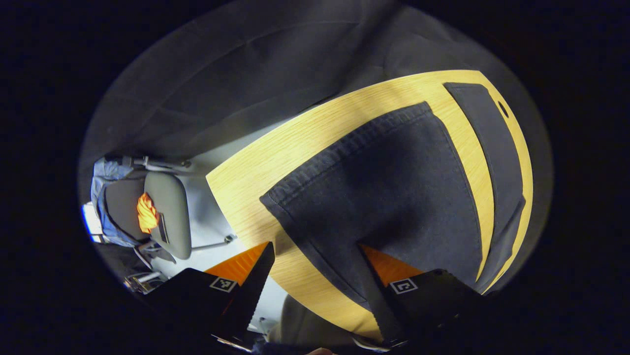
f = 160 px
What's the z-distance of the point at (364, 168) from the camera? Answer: Somewhere near 5.4 inches.
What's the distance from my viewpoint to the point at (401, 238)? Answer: Maybe 5.2 inches.
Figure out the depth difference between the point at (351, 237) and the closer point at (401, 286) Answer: 3.0 inches, approximately.
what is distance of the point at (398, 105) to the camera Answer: The point at (398, 105) sits about 5.3 inches away.
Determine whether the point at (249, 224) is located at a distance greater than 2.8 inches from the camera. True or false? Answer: true
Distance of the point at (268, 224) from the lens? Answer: I'd say 5.9 inches.
